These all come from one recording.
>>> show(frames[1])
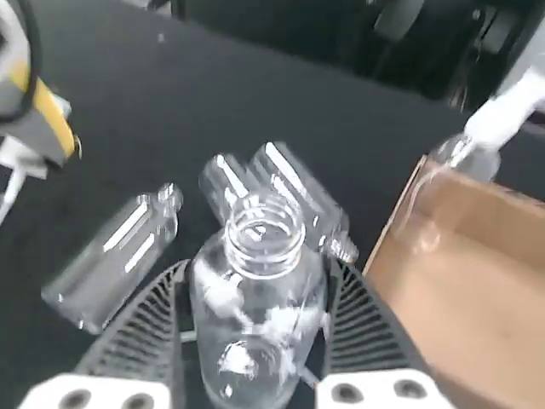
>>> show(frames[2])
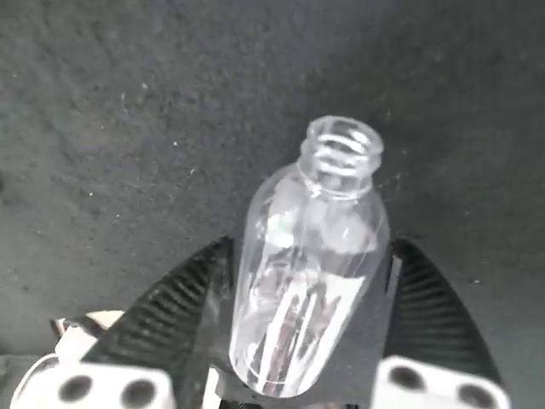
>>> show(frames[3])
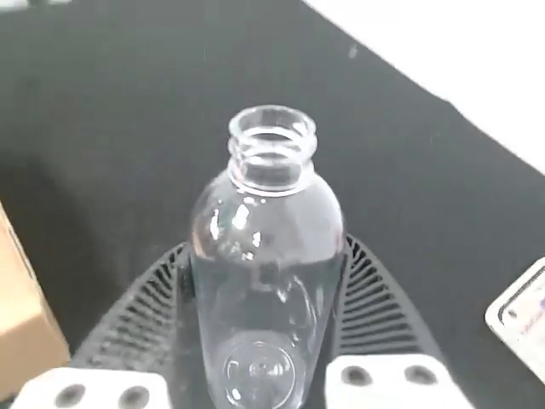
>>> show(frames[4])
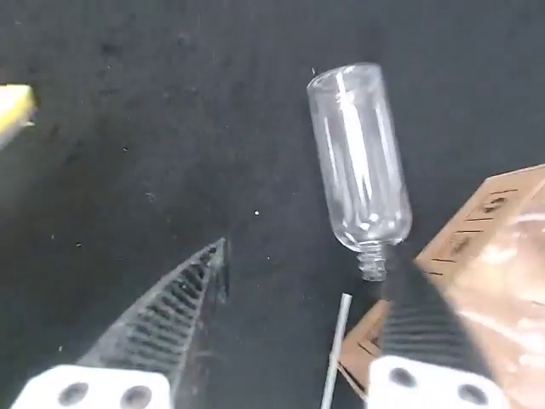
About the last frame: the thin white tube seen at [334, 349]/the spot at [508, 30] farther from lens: the spot at [508, 30]
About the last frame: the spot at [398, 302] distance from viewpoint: 10.2 centimeters
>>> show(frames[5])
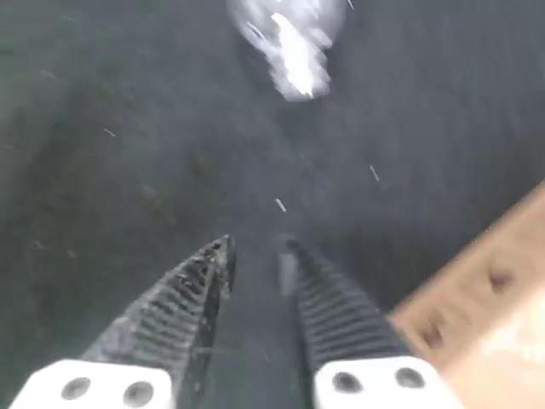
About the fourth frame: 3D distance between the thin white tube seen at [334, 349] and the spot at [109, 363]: 16.0 centimeters
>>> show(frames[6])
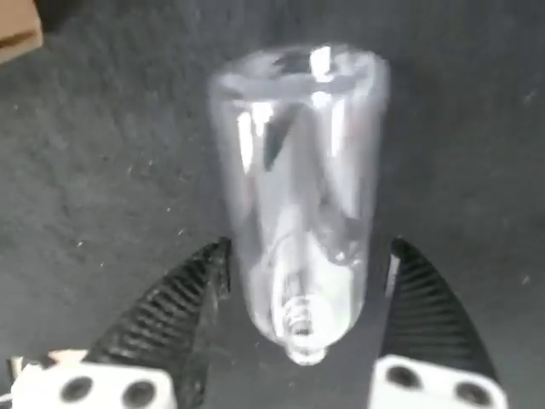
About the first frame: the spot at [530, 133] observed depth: 37.1 centimeters
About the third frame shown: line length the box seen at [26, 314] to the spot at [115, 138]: 14.4 centimeters
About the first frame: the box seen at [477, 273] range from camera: 28.0 centimeters
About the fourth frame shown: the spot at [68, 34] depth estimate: 20.9 centimeters
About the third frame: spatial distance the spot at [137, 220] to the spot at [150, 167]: 4.0 centimeters
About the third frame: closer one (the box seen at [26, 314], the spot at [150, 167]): the box seen at [26, 314]
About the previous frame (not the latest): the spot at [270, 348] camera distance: 18.0 centimeters
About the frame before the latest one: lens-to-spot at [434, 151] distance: 17.6 centimeters
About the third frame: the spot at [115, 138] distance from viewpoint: 25.6 centimeters
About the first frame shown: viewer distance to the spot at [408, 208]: 28.5 centimeters
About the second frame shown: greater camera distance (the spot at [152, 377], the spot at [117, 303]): the spot at [117, 303]
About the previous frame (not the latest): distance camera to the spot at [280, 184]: 17.3 centimeters
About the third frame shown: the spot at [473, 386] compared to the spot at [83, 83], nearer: the spot at [473, 386]
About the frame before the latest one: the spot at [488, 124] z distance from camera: 17.8 centimeters
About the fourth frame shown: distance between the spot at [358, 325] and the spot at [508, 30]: 21.4 centimeters
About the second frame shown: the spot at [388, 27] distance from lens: 9.9 centimeters
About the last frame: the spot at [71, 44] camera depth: 12.4 centimeters
